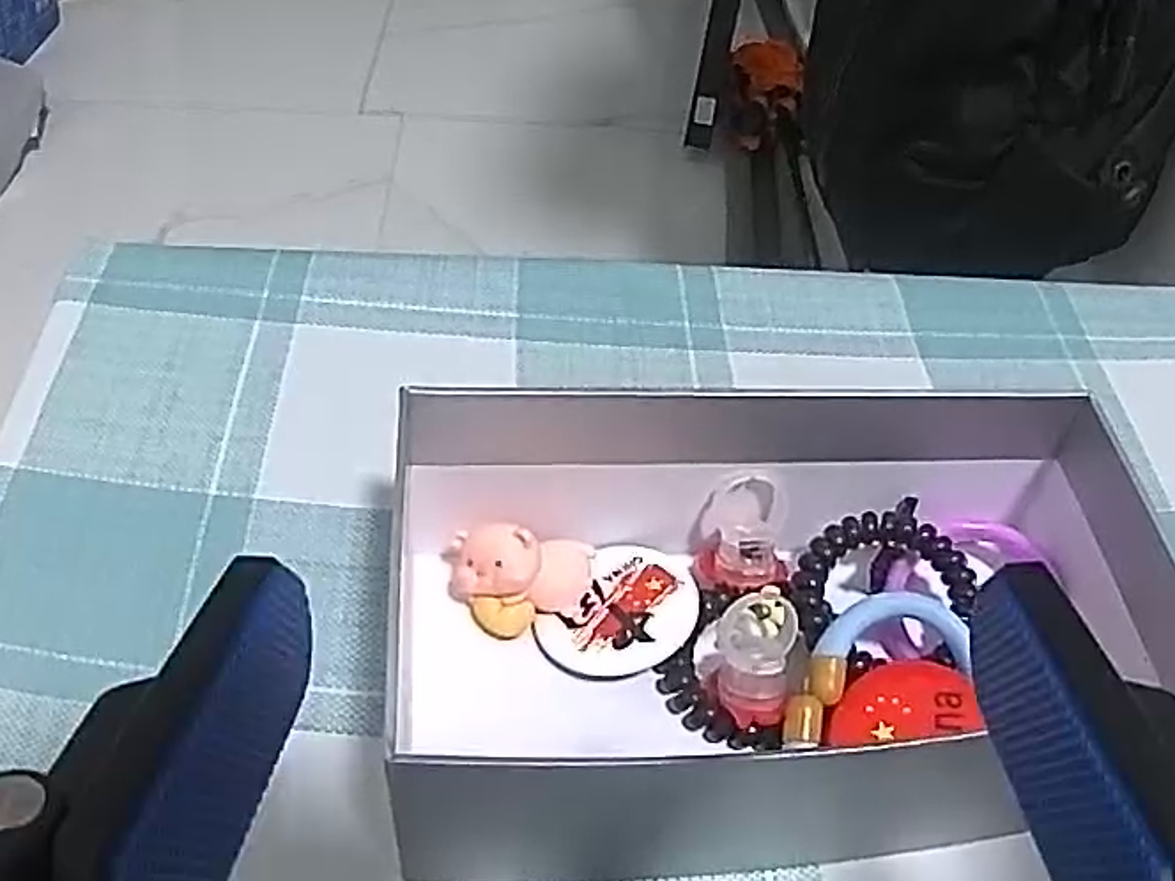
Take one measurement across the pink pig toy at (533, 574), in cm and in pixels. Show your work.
Physical span ≈ 3.6 cm
Edges: (449, 588), (591, 566)
Apparent span = √((591 − 449)² + (588 − 566)²) = 144 px
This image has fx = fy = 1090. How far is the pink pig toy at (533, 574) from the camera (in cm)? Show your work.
Depth = focal length × physical span ÷ apparent span = 1090 × 3.6 ÷ 144 = 27.2 cm
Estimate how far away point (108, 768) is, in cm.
7.2
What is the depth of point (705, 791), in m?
0.19
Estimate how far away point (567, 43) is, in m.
1.42
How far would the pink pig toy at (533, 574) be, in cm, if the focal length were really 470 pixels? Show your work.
Depth = focal length × physical span ÷ apparent span = 470 × 3.6 ÷ 144 = 11.8 cm
